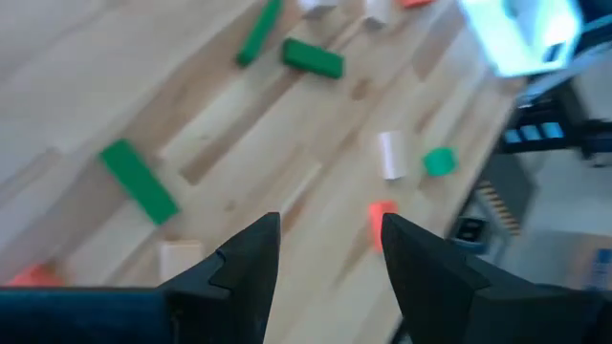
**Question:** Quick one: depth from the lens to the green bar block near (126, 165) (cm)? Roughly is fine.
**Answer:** 25

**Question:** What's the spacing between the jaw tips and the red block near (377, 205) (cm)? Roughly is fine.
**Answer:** 30

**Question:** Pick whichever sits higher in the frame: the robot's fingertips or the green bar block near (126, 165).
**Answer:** the green bar block near (126, 165)

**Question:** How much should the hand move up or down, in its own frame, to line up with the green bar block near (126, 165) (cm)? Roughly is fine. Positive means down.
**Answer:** 2

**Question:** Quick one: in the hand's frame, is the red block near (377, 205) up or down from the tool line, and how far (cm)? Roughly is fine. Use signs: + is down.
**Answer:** 12

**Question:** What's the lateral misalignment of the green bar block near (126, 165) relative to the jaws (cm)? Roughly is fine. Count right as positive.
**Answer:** -16

